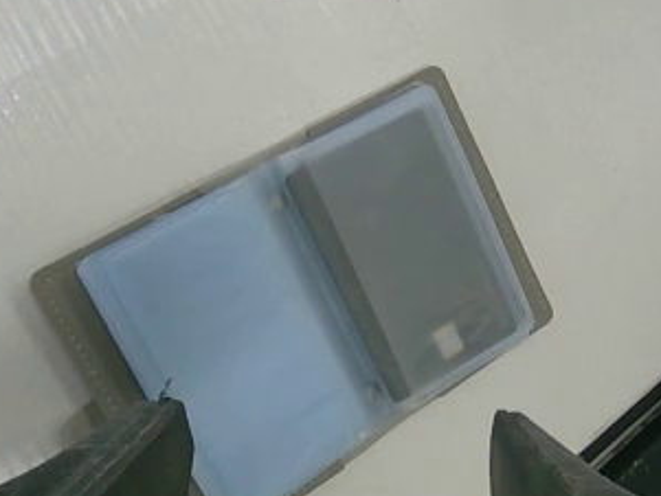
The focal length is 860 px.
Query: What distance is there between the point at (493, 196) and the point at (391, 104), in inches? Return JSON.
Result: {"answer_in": 2.0}
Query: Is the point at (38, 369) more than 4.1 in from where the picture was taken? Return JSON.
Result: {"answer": true}
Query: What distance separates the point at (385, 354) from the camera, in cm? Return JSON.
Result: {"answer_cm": 28.5}
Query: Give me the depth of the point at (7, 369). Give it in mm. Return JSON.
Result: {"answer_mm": 244}
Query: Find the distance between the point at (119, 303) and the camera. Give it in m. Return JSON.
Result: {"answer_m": 0.249}
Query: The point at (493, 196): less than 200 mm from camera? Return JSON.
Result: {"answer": false}
